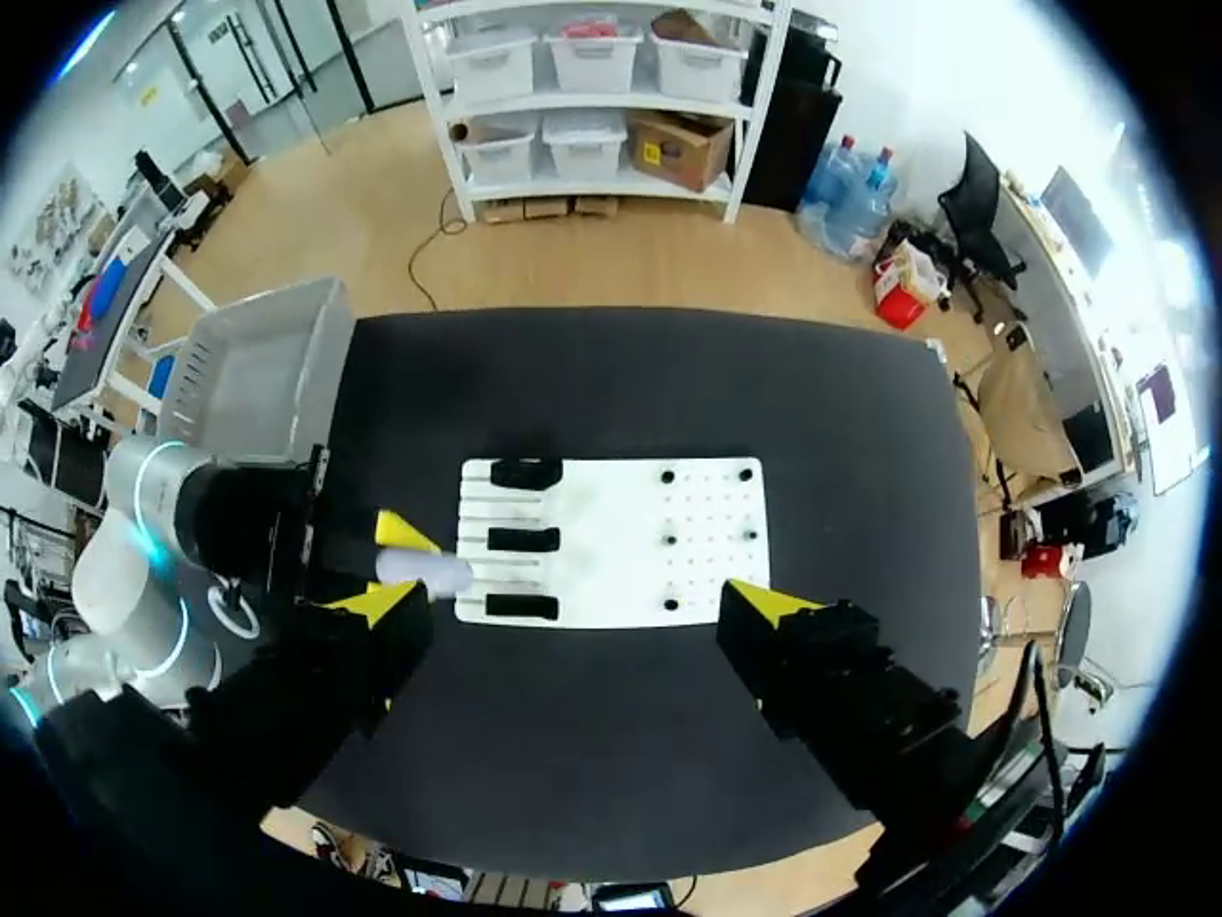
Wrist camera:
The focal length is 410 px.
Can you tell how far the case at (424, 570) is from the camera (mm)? Roughly 195 millimetres from the viewpoint.
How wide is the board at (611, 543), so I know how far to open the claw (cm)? 15.8 centimetres or so.
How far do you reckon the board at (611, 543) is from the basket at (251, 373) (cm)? About 57.5 centimetres, straight-line.
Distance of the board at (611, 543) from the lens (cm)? The camera is 36.1 centimetres from the board at (611, 543).
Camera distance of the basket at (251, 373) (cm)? Estimated at 44.7 centimetres.
